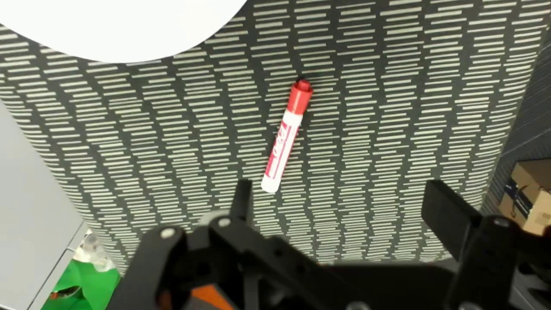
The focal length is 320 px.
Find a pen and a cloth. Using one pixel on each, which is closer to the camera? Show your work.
Pen: at (286, 134), depth ≈ 28.2 cm
Cloth: at (365, 150), depth ≈ 31.6 cm
Depths: 28.2 < 31.6
Answer: pen
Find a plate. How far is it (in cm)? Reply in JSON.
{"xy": [107, 30], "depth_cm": 23.9}
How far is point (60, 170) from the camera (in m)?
0.324
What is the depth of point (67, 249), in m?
0.728
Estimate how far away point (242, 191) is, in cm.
14.2
